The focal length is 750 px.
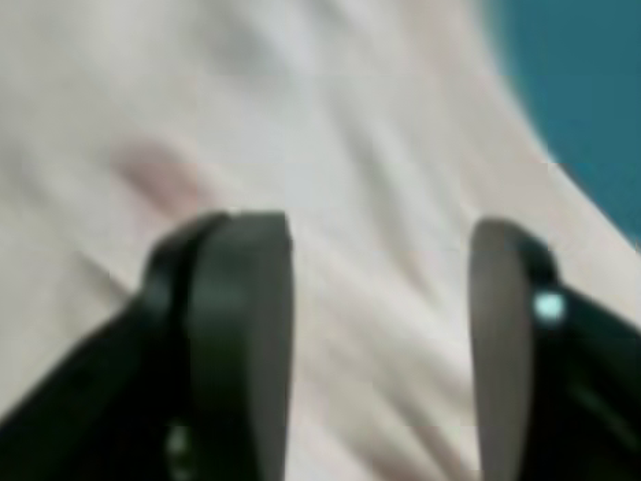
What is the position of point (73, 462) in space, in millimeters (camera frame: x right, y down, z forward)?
(-23, 21, 70)

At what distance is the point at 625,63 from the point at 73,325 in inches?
6.45

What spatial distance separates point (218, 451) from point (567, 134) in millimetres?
128

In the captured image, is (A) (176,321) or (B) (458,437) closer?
(A) (176,321)

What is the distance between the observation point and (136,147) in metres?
0.224

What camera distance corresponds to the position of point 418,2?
20.2 centimetres

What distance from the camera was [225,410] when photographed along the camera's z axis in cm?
8.6

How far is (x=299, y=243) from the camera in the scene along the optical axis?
7.60 inches

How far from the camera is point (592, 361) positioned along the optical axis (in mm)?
81

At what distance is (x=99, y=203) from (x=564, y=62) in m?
0.135

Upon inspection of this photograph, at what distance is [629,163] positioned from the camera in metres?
0.175

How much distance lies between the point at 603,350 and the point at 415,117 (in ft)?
0.394

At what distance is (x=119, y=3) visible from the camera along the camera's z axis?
23.5cm

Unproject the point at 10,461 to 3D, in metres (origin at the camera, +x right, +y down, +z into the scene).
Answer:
(-0.028, 0.020, 0.070)

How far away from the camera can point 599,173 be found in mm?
177

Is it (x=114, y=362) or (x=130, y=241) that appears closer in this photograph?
(x=114, y=362)

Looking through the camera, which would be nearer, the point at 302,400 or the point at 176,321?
the point at 176,321

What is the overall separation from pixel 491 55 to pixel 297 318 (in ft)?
0.271

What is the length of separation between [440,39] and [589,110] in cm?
4.3

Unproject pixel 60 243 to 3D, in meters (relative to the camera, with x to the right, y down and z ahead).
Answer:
(-0.075, 0.001, 0.227)

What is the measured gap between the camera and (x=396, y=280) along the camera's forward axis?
0.600ft
